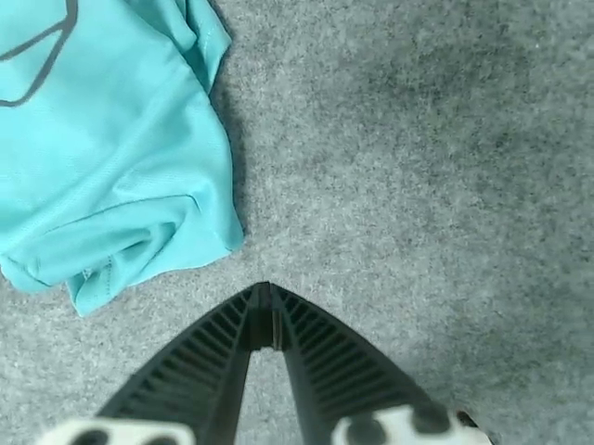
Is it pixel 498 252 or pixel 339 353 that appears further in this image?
pixel 498 252

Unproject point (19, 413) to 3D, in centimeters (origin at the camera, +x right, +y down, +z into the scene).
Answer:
(-17.7, 12.1, 26.7)

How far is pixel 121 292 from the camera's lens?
243 millimetres

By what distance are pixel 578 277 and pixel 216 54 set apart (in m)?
0.218

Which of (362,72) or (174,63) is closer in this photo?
(174,63)

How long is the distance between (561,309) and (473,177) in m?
0.089

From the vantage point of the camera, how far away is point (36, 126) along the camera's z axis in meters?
0.186

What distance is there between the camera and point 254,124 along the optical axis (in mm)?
215

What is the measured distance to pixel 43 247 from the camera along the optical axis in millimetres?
204

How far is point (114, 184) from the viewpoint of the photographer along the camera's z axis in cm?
19.6

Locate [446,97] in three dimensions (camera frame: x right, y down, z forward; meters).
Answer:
(0.075, -0.062, 0.207)

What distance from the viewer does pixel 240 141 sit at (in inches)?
8.57

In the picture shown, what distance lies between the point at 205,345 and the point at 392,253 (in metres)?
0.146

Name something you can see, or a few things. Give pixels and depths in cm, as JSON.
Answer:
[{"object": "crumpled teal shirt", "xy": [103, 158], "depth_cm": 19.3}]

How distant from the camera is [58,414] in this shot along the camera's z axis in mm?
265

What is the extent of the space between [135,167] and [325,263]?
109 millimetres

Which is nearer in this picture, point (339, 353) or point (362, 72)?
point (339, 353)

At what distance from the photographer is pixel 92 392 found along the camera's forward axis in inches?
10.23
